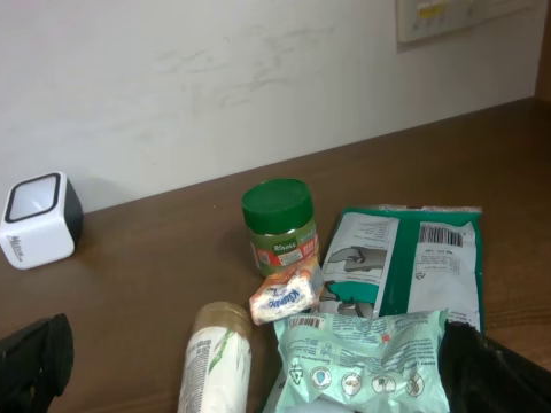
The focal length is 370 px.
Straight-line range from the fingertips to the green-lidded jar at (x=277, y=202): 249 mm.
Laterally, the green packet at (x=361, y=361) lies away from the gripper tips by 70 mm to the right.
Seen from the wrist camera, the green packet at (x=361, y=361) sits off the gripper axis vertically, at 113 mm down.
